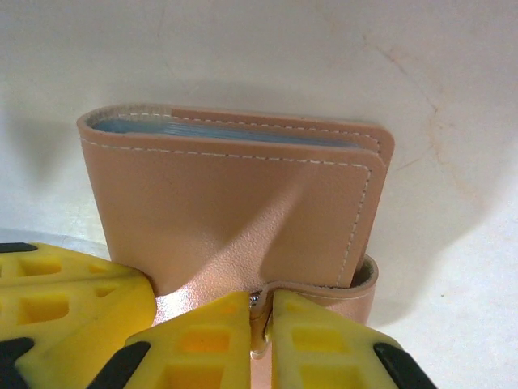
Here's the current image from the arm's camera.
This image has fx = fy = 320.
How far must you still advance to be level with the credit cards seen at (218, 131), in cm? 1.1cm
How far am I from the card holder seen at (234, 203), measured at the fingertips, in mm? 36mm
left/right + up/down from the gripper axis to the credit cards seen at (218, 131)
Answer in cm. 1.1cm to the left / 5.0cm up
